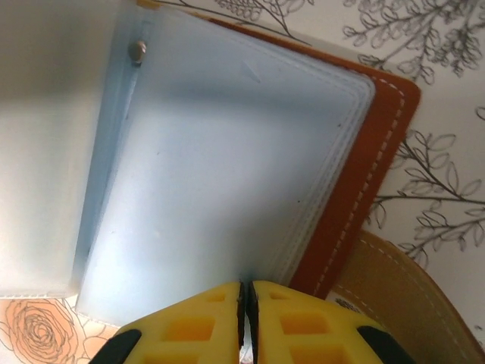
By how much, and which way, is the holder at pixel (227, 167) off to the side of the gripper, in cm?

Left: 0.6 cm.

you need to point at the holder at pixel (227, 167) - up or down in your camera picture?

Up.

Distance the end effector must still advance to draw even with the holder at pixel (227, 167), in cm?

0.7 cm.

